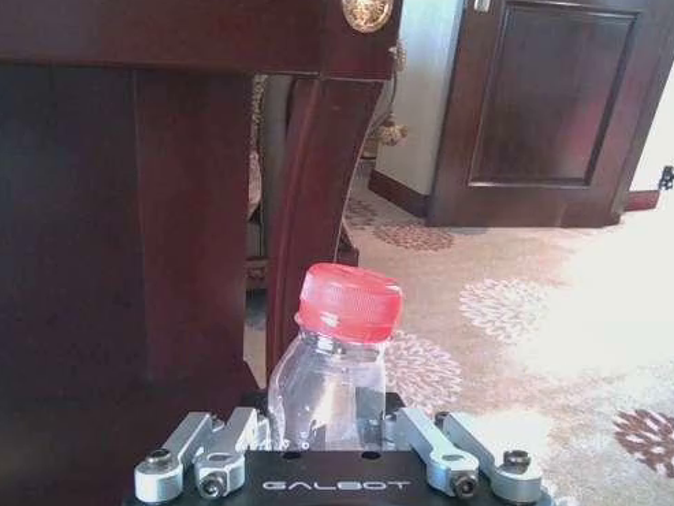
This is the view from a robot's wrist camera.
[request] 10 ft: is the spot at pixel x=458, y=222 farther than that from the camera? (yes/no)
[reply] no
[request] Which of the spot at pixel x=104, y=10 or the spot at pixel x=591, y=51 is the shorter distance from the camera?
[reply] the spot at pixel x=104, y=10
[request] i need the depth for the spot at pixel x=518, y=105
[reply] roughly 6 ft
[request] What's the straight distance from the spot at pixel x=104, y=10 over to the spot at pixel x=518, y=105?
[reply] roughly 6 ft
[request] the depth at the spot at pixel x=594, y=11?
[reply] roughly 6 ft
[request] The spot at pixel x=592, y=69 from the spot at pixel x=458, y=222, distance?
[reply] roughly 2 ft
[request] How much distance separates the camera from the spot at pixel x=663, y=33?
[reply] roughly 6 ft
